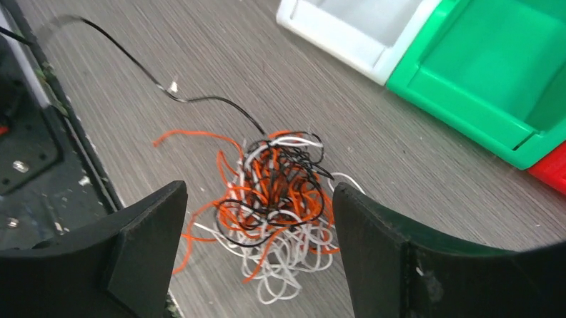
Question: Teleop check — nudging the hand 5.7 inches forward, would it still be short of the white bin at (359, 14)? True or false?
Answer: True

Question: Relative to the hand, does the white bin at (359, 14) fall on the left or right?
Answer: Confirmed: right.

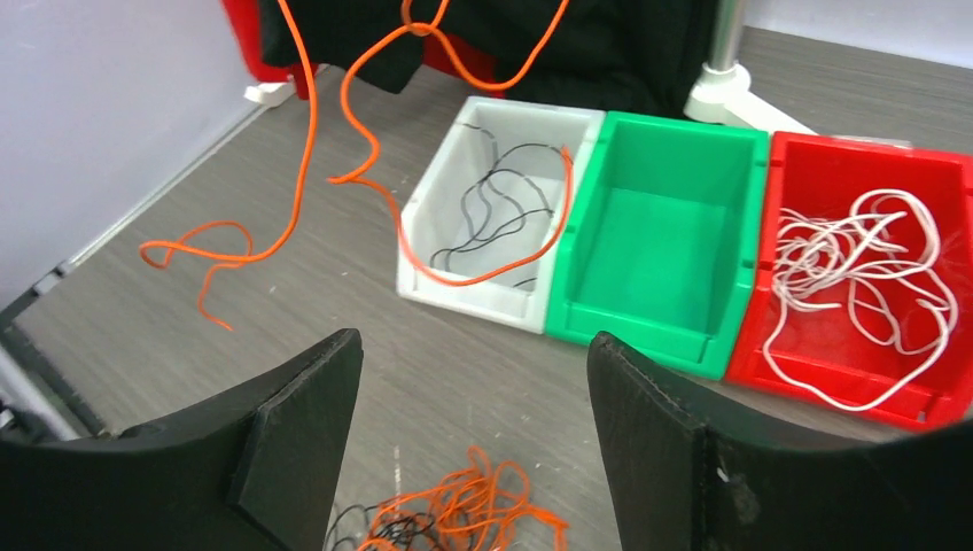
Question: Teleop check — nudging the hand 6 inches forward, would it still be short of the white bin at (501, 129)? True or false?
Answer: True

Question: Relative to the hand, does the white bin fall on the left or right?
Answer: Confirmed: right.

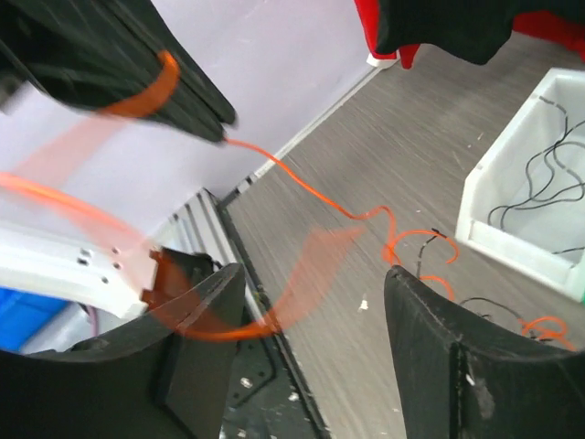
Question: Teleop check — nudging the hand 4 inches forward, would it still be short of the white bin at (579, 91)? True or false?
Answer: True

Question: Relative to the hand, does the white bin at (579, 91) fall on the left or right?
Answer: Confirmed: right.

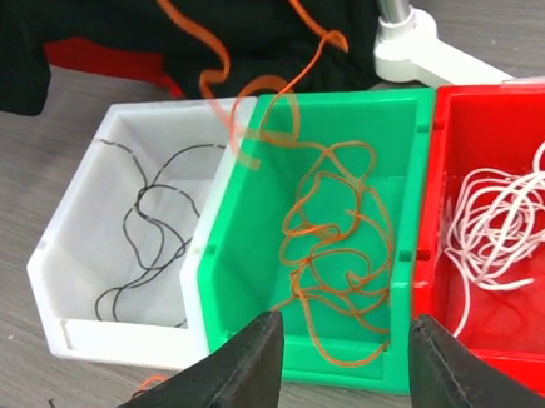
Question: Teleop check — nudging the hand 3.6 inches forward, would it still be short of the white bin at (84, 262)? True or false?
Answer: True

Question: Relative to the hand, does the white bin fall on the left or right?
Answer: Confirmed: left.

